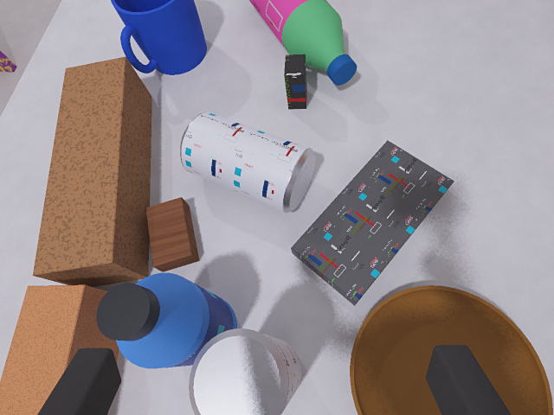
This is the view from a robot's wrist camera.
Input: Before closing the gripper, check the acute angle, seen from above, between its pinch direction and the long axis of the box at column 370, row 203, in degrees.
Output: 47 deg
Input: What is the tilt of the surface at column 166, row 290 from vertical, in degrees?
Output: 31 deg
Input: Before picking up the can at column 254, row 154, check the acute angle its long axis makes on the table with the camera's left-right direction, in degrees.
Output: 27 deg
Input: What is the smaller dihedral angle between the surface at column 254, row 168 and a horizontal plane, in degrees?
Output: 31 deg
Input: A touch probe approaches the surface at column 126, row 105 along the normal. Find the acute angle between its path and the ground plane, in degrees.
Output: 1 deg
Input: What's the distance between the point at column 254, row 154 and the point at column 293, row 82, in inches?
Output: 4 inches
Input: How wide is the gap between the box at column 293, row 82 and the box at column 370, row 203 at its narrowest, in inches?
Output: 4 inches
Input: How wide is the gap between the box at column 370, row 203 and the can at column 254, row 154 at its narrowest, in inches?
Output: 1 inch
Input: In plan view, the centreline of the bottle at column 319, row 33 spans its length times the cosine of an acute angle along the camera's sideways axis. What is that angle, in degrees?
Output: 63 deg
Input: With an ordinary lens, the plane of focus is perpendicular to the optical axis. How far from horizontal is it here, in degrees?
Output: 24 deg
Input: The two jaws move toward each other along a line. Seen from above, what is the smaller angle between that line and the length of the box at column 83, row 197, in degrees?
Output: 83 deg
